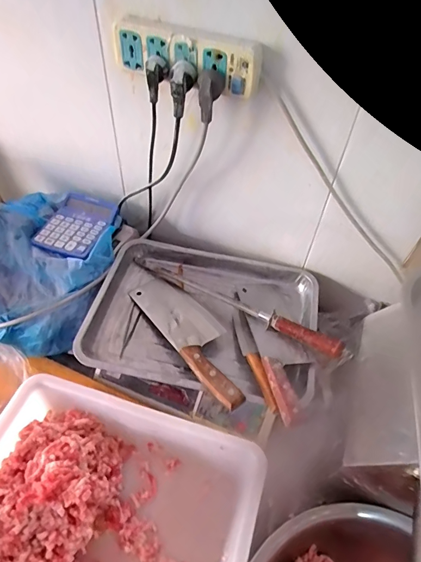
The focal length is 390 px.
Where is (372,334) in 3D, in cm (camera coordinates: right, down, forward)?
(24.2, 8.0, 58.2)

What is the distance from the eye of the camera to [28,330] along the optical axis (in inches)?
28.65

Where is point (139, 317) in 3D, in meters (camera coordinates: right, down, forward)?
(-0.130, 0.067, 0.713)

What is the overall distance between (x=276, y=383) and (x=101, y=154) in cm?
100.7

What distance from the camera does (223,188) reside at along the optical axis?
2.371ft

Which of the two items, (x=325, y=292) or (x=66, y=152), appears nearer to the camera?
(x=325, y=292)

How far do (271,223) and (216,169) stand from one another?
0.14 metres

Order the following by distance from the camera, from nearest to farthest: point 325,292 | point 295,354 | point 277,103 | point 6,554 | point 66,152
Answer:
point 6,554
point 277,103
point 295,354
point 325,292
point 66,152

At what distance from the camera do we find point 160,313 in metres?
0.71

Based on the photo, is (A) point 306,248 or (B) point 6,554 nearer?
(B) point 6,554

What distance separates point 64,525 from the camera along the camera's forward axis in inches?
19.32

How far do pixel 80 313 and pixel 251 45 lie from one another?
0.52 meters

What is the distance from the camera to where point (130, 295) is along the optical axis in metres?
0.76

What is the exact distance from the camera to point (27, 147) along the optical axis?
1.08m

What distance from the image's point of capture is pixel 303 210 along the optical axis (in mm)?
686

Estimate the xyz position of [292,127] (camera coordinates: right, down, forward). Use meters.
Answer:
(0.121, -0.227, 0.579)

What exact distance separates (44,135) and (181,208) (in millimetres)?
564

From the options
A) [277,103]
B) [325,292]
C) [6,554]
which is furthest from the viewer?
[325,292]

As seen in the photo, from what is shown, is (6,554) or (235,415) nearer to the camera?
(6,554)

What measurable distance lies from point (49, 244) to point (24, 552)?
0.49 meters

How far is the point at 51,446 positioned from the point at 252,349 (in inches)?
12.98

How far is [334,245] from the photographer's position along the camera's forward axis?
70.8cm

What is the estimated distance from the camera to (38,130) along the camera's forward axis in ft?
3.54
